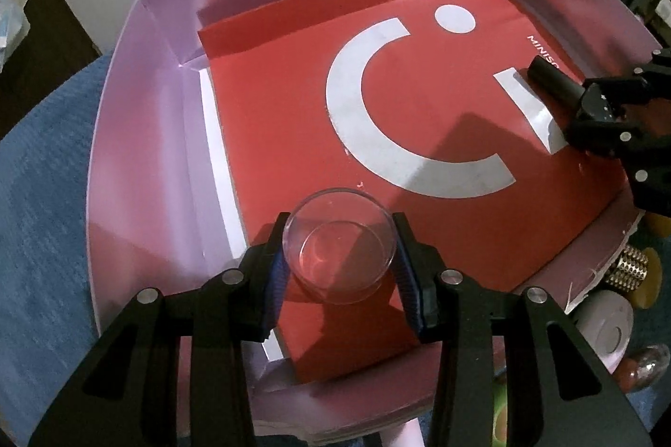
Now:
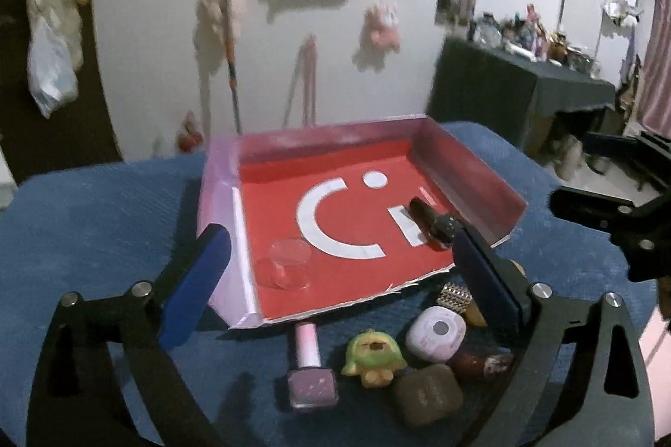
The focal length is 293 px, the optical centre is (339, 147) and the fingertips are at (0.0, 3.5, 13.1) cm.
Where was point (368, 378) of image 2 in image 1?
out of view
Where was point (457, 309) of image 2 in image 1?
[628, 288]
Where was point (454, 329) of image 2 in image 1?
[626, 334]
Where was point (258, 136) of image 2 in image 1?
out of view
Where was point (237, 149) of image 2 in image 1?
out of view
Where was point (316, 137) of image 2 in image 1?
out of view
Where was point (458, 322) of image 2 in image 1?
[629, 318]
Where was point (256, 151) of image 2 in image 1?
out of view
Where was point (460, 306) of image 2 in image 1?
[632, 283]
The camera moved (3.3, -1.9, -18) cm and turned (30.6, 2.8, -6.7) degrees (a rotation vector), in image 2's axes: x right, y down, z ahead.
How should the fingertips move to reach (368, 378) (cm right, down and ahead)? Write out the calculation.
Same point in image 1: out of view, so can't triangulate
Estimated depth: about 15.4 cm
Right of the camera: about 2.0 cm
Down from the camera: about 16.0 cm
Offset = (right, down, depth) - fingertips = (2.0, 16.0, 15.4) - (0.0, 3.5, 13.1) = (2.0, 12.5, 2.3) cm
Is that point where the fingertips would close? no
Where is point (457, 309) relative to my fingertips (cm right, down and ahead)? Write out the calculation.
Same point in image 1: (628, 288)
Lens distortion: too large to triangulate
Estimated depth: about 21.6 cm
Right of the camera: about 10.5 cm
Down from the camera: about 14.5 cm
Offset = (right, down, depth) - fingertips = (10.5, 14.5, 21.6) - (0.0, 3.5, 13.1) = (10.5, 11.0, 8.5) cm
Is that point where the fingertips would close? no
